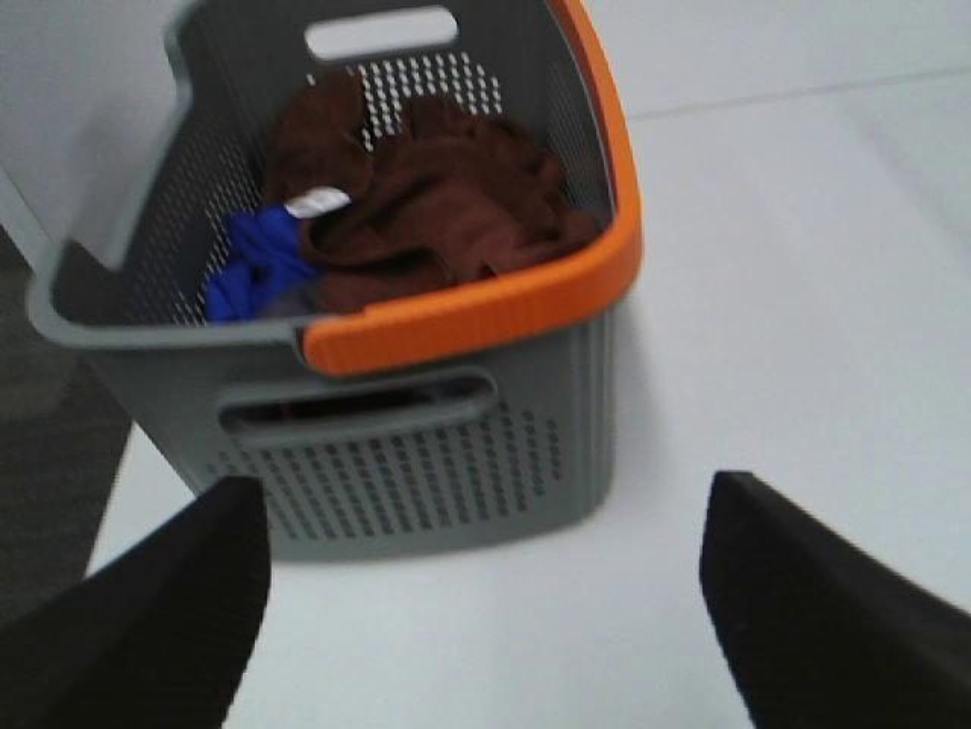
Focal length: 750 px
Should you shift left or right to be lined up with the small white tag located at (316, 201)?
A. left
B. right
A
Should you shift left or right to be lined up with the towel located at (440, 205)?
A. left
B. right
A
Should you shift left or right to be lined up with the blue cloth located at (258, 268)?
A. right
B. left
B
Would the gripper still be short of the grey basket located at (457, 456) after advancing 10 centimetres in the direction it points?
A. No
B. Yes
B
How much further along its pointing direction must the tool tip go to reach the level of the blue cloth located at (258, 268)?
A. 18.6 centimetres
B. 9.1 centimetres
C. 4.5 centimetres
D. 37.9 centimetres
D
